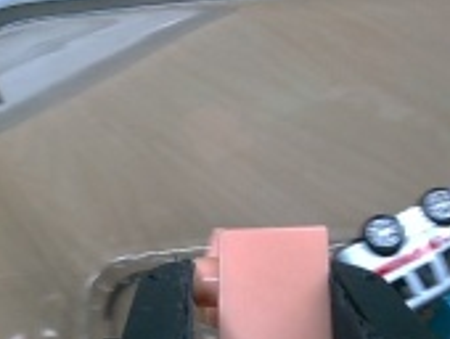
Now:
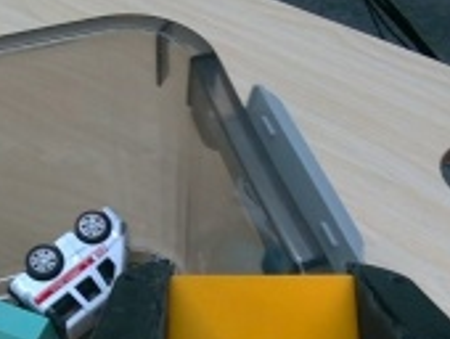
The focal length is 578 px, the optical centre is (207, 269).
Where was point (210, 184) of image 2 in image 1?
out of view
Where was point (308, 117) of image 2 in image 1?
out of view
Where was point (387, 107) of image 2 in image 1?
out of view
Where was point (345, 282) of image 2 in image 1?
on the gripper
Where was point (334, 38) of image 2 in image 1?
out of view
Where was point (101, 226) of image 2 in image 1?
out of view
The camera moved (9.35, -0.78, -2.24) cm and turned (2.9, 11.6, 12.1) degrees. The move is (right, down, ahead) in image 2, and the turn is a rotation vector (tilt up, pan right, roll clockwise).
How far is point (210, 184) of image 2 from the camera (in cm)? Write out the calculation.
Same point in image 1: out of view, so can't triangulate
Depth ≈ 22.9 cm
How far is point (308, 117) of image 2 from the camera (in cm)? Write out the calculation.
Same point in image 1: out of view, so can't triangulate
Depth ≈ 37.4 cm
